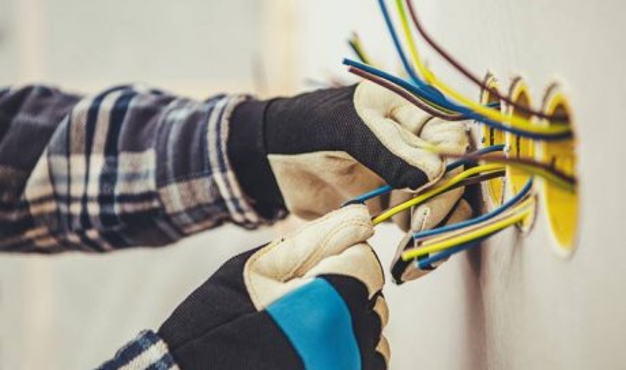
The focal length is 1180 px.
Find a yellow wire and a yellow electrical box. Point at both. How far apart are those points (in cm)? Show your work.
Yellow wire: pixel (470, 234), depth ≈ 62.8 cm
Yellow electrical box: pixel (565, 163), depth ≈ 59.3 cm
Difference across the image ≈ 5.7 cm
Depth difference = 62.8 − 59.3 = 3.5 cm
Distance = √(difference across the image² + depth difference²) = √(5.7² + 3.5²) = 6.7 cm
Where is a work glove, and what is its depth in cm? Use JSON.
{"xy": [336, 147], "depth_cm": 74.6}
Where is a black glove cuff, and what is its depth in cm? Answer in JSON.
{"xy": [253, 158], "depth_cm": 83.9}
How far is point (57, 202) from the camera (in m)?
0.937
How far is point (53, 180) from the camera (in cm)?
93.0
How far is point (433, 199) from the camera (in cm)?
68.8
